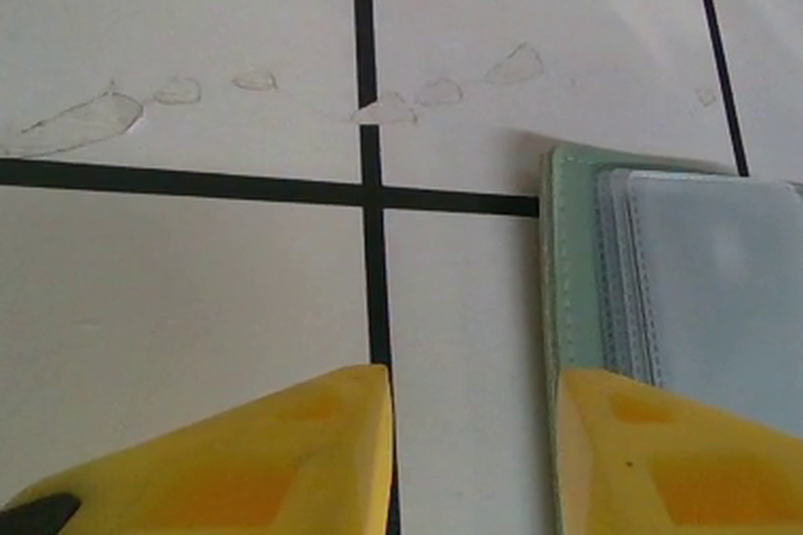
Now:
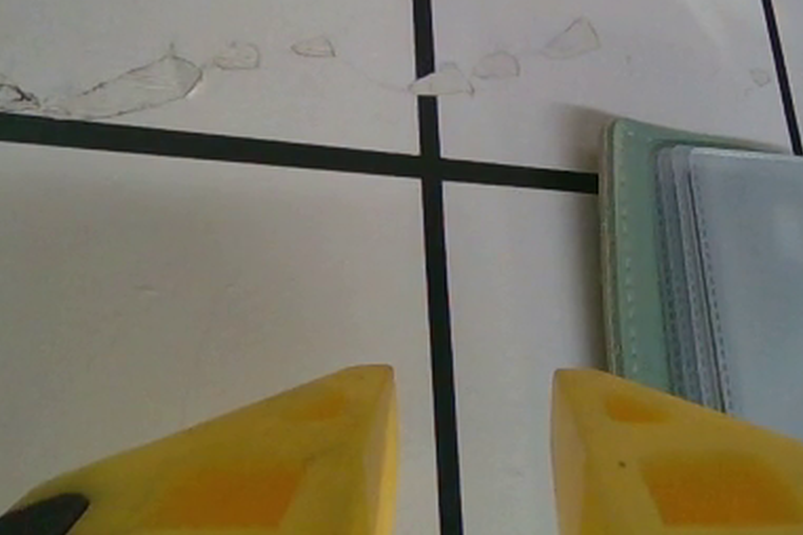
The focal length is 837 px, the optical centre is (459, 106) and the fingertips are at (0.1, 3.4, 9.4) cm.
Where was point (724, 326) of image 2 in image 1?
[661, 346]
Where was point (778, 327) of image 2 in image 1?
[715, 345]
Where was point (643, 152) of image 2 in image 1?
[583, 176]
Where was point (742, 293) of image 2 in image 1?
[680, 312]
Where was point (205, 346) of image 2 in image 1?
[145, 376]
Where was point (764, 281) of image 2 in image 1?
[701, 299]
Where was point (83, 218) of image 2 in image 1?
[21, 254]
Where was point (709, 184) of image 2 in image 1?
[647, 206]
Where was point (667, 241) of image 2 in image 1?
[605, 262]
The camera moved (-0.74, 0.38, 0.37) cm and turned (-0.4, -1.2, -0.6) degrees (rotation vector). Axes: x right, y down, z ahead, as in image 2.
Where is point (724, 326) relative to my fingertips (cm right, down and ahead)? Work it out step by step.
In image 1: (661, 346)
Lens distortion: small
Without the rotation = (661, 346) rotated by (0.4, 1.2, 0.6) degrees = (677, 343)
Shift in x = 677 - 724 = -47 px
Pixels from centre = 677 - 459 = 218 px
Depth = (focal length · move right - pixels from centre · move ahead) / shift = (837 · (-0.74) - 218 · 0.37) / (-47) = (-619.38 - 80.66) / (-47) = -700.04 / (-47) = 14.9 cm
Right of the camera = (x - centre x) · depth / focal length = (724 - 459) · 14.9 / 837 = 4.7 cm
Down from the camera = (y - centre y) · depth / focal length = (326 - 106) · 14.9 / 837 = 3.9 cm
From the fingertips = (right, down, depth) - fingertips = (4.7, 3.9, 14.9) - (0.1, 3.4, 9.4) = (4.6, 0.5, 5.5) cm
Would closing now pinch that exact spot? no
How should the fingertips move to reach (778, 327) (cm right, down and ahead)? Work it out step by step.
In image 1: (715, 345)
Lens distortion: small
Without the rotation = (715, 345) rotated by (0.4, 1.2, 0.6) degrees = (731, 343)
Shift in x = 731 - 778 = -47 px
Pixels from centre = 731 - 459 = 272 px
Depth = (focal length · move right - pixels from centre · move ahead) / shift = (837 · (-0.74) - 272 · 0.37) / (-47) = (-619.38 - 100.64) / (-47) = -720.02 / (-47) = 15.3 cm
Right of the camera = (x - centre x) · depth / focal length = (778 - 459) · 15.3 / 837 = 5.8 cm
Down from the camera = (y - centre y) · depth / focal length = (327 - 106) · 15.3 / 837 = 4.0 cm
From the fingertips = (right, down, depth) - fingertips = (5.8, 4.0, 15.3) - (0.1, 3.4, 9.4) = (5.7, 0.6, 5.9) cm
Would closing now pinch that exact spot? no
